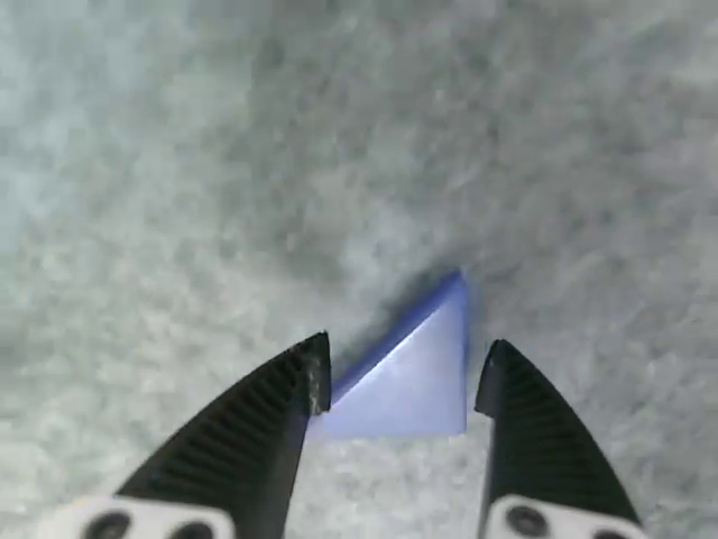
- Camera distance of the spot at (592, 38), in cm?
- Estimated at 9.7 centimetres.
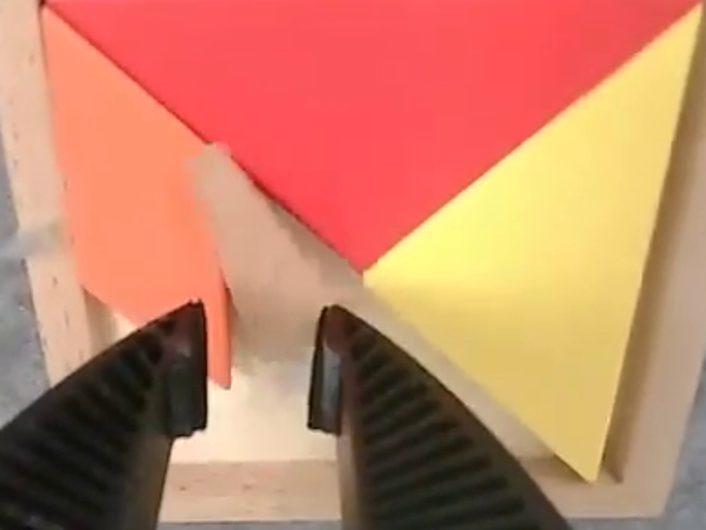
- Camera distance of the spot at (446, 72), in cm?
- Estimated at 13.4 centimetres.
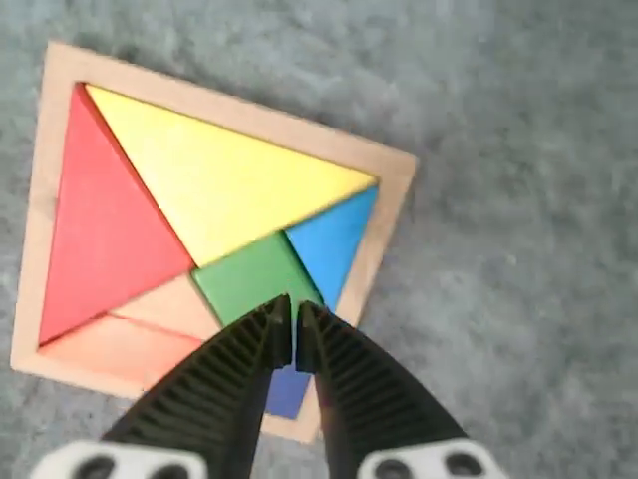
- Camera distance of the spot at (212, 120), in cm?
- Estimated at 14.9 centimetres.
